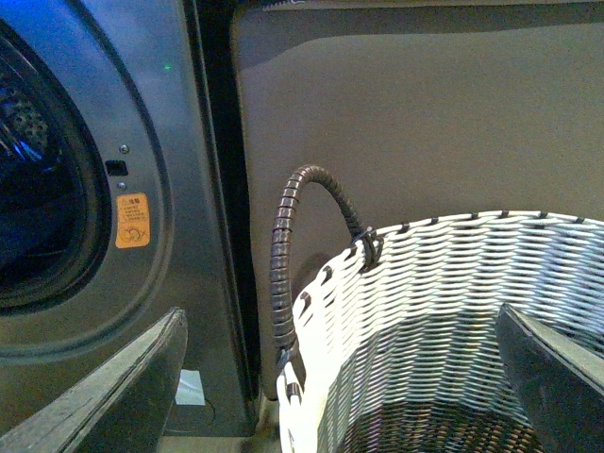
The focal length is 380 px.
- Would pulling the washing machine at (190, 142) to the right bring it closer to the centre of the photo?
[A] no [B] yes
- [B] yes
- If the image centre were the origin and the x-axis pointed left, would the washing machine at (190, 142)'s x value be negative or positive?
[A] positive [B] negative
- [A] positive
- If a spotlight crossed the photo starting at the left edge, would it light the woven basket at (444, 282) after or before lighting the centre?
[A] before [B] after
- [B] after
